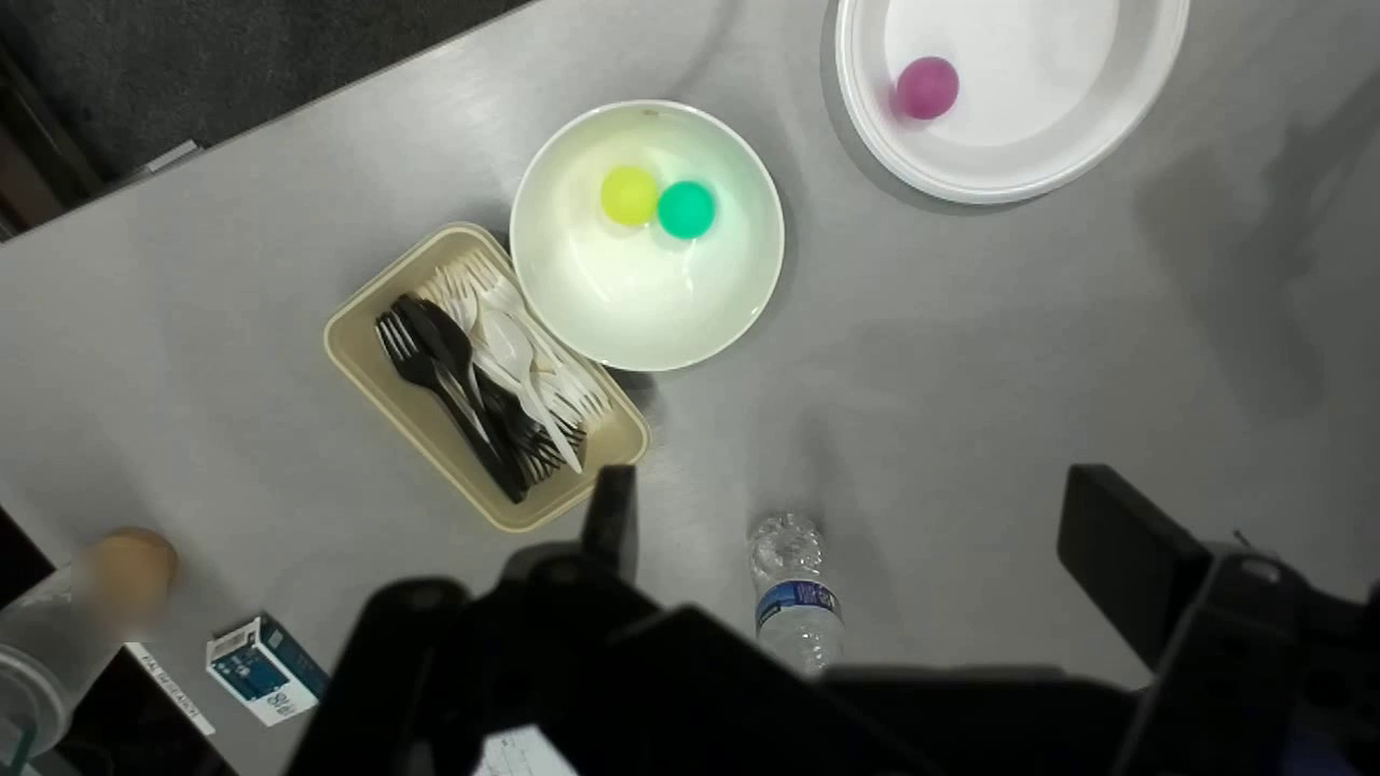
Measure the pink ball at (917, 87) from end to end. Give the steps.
True span ≈ 3.9 cm
Endpoints: (896, 87), (957, 87)
Apparent span = 957 - 896 = 61 px
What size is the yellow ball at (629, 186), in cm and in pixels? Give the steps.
True span ≈ 3.9 cm
Endpoints: (629, 166), (629, 225)
Apparent span = 225 - 166 = 59 px
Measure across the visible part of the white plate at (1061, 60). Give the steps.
True span ≈ 20.4 cm
Endpoints: (844, 101), (1153, 101)
Apparent span = 1153 - 844 = 309 px
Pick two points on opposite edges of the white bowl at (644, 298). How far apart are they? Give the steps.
True span ≈ 17.7 cm
Endpoints: (510, 235), (783, 235)
Apparent span = 783 - 510 = 273 px
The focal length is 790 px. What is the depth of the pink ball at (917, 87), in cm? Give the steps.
Depth = focal length · true span / apparent span = 790 · 3.9 / 61 = 50.5 cm
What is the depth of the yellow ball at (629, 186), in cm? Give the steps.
Depth = focal length · true span / apparent span = 790 · 3.9 / 59 = 52.2 cm
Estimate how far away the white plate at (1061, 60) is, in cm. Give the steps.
Depth = focal length · true span / apparent span = 790 · 20.4 / 309 = 52.2 cm
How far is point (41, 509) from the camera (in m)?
0.664
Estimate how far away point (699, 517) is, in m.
0.682
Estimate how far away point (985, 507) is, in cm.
68.6
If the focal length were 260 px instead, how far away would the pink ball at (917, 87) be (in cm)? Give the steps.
Depth = focal length · true span / apparent span = 260 · 3.9 / 61 = 16.6 cm
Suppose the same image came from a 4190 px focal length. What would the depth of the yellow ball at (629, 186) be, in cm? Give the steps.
Depth = focal length · true span / apparent span = 4190 · 3.9 / 59 = 277.0 cm
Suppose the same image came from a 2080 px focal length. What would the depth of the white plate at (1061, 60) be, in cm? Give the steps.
Depth = focal length · true span / apparent span = 2080 · 20.4 / 309 = 137.3 cm
